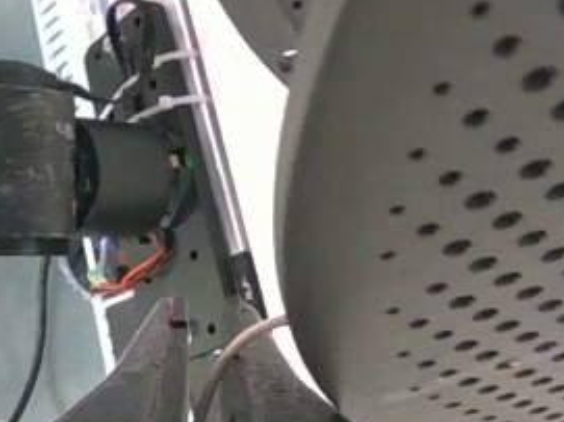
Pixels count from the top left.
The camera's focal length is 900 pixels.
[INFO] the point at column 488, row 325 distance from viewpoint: 87 mm
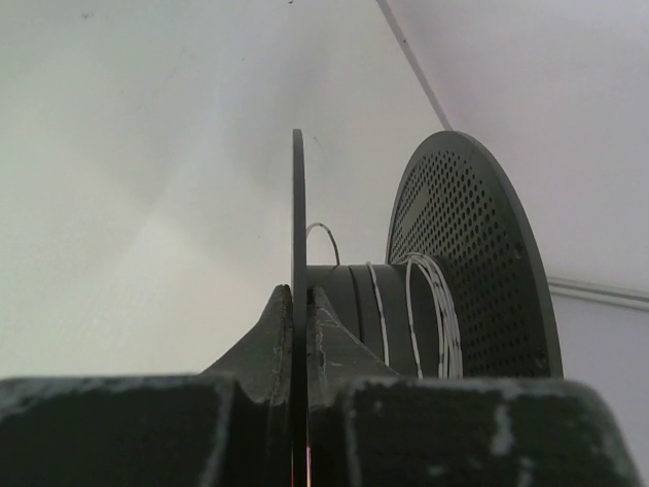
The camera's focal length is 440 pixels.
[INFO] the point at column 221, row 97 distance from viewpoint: 354 mm
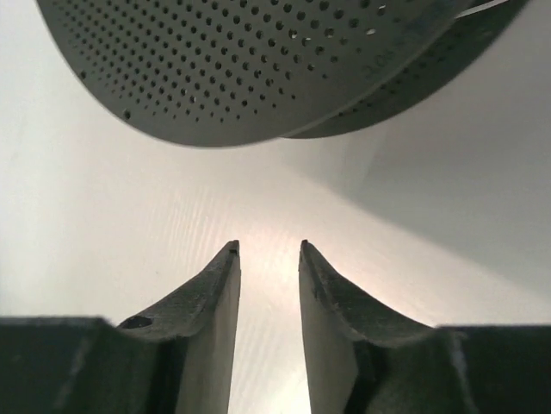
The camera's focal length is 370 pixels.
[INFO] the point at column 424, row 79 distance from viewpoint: 141 mm
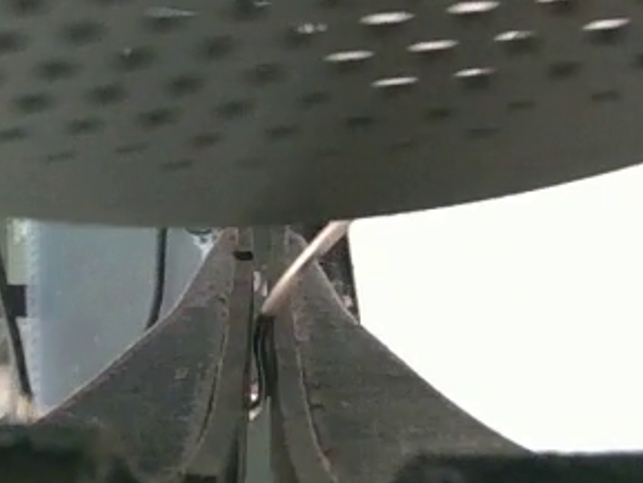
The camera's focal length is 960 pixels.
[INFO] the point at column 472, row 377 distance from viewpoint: 325 mm
